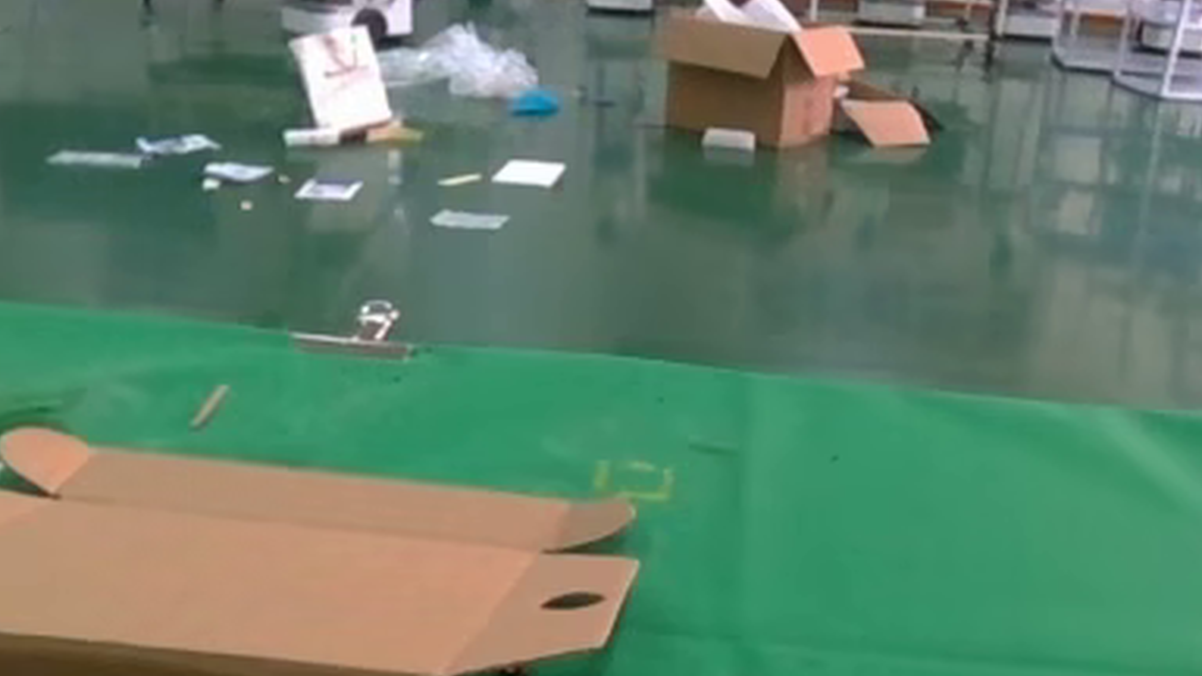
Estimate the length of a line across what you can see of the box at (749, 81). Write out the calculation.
Actual size ≈ 55.8 cm
Edges: (671, 74), (836, 89)
Size in the image = √((836 - 671)² + (89 - 74)²) = 166 px
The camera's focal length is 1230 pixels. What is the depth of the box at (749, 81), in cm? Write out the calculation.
Distance from the camera = focal length × actual size / size in the image = 1230 × 55.8 / 166 = 413.5 cm
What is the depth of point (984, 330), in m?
2.887
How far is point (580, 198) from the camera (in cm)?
354.4
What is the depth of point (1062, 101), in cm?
489.8
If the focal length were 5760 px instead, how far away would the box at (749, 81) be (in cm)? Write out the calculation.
Distance from the camera = focal length × actual size / size in the image = 5760 × 55.8 / 166 = 1936.2 cm
